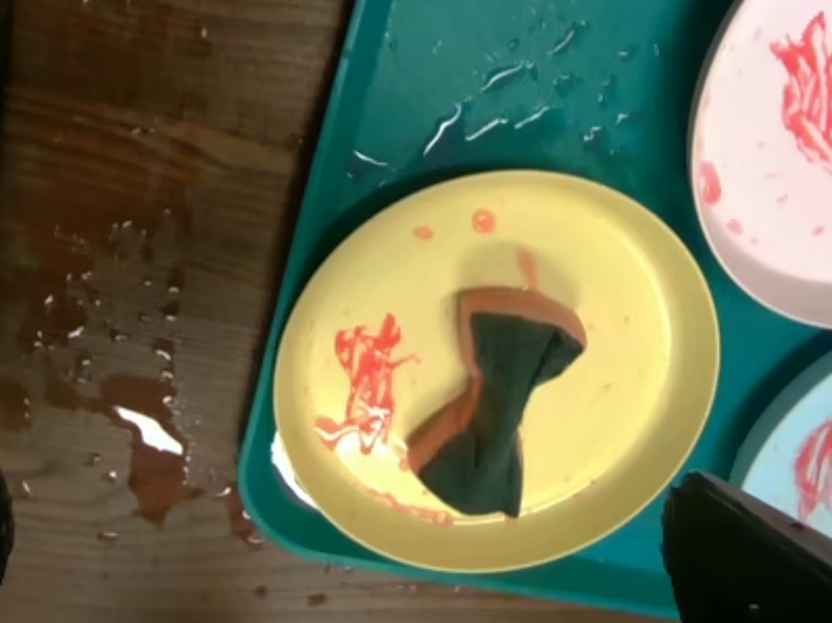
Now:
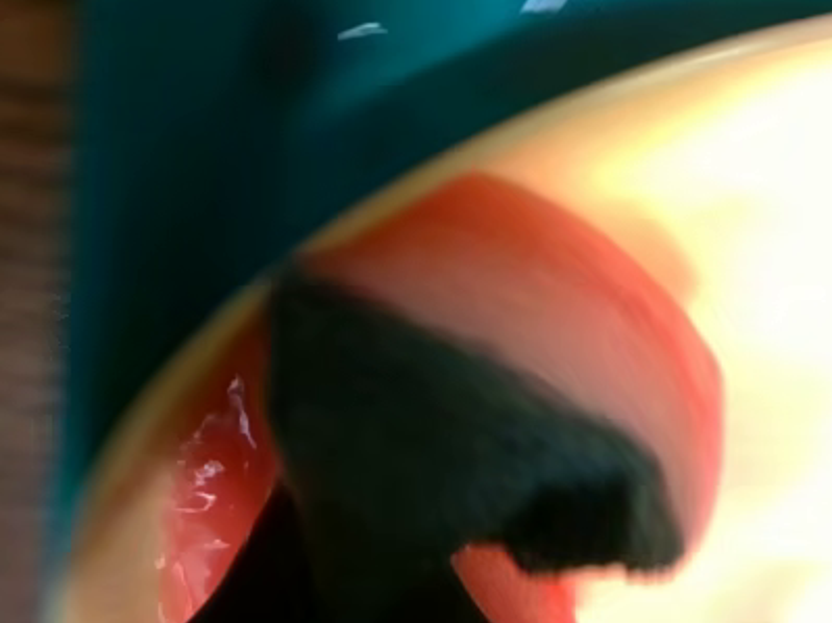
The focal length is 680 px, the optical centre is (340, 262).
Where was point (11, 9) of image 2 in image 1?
[295, 150]
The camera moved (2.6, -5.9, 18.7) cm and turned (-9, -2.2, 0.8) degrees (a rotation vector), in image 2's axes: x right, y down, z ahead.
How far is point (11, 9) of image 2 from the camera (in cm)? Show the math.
Match in image 1: (295, 150)
Lens distortion: small
Without the rotation = (295, 150) rotated by (9, 2.2, -0.8) degrees = (318, 37)
Disparity in x = 318 − 11 = 307 px
Pixels from centre = 318 − 340 = -22 px
Depth = (focal length × move right − pixels from centre × move ahead) / disparity = (680 × 2.6 − (-22) × 18.7) / 307 = (1768 − (-411.4)) / 307 = 2179.4 / 307 = 7.1 cm
